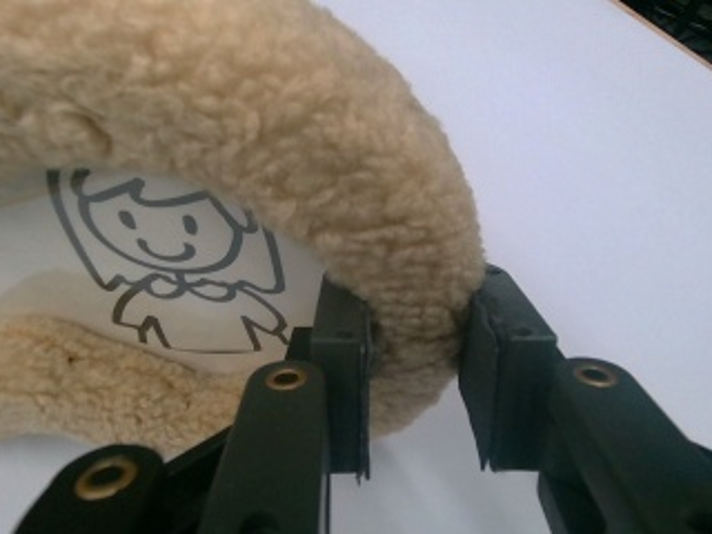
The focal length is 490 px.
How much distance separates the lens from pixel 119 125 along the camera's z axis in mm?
71

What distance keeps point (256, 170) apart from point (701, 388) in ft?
0.610

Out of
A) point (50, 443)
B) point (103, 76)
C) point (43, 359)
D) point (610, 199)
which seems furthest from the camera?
point (610, 199)

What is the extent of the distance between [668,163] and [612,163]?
30 mm

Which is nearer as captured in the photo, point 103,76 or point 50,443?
point 103,76

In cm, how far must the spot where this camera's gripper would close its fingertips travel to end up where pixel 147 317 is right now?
6.1

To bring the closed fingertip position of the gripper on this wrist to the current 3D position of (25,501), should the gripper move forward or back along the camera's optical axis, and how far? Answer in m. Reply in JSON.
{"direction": "forward", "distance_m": 0.034}

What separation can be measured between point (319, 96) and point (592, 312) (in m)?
0.161

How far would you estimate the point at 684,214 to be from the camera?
8.54 inches

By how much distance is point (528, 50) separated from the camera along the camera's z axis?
0.890ft

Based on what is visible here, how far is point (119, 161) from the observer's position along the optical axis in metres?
0.076

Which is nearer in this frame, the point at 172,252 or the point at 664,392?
the point at 172,252

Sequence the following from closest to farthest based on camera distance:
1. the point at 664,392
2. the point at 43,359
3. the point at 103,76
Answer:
the point at 103,76
the point at 43,359
the point at 664,392

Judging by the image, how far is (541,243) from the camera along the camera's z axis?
0.204 meters

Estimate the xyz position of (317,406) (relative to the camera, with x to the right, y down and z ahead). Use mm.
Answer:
(-5, 19, 65)

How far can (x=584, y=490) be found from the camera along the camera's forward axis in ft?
0.219

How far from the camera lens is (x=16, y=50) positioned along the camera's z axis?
6.5 centimetres

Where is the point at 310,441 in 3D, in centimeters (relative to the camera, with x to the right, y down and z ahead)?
(-0.5, 2.1, 5.9)

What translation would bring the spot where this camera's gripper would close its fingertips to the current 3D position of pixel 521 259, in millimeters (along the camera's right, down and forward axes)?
(57, -10, 88)

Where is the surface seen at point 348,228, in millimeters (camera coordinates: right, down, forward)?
(-1, -6, 80)

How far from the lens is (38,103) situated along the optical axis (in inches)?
2.74

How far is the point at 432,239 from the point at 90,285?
7.6 cm

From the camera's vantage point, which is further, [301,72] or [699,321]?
[699,321]

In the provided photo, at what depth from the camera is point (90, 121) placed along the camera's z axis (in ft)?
0.234

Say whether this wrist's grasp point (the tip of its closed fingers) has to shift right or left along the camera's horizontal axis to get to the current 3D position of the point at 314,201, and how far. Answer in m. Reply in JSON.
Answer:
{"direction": "left", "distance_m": 0.019}

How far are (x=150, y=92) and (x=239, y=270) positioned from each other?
42 mm

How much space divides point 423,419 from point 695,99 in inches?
9.40
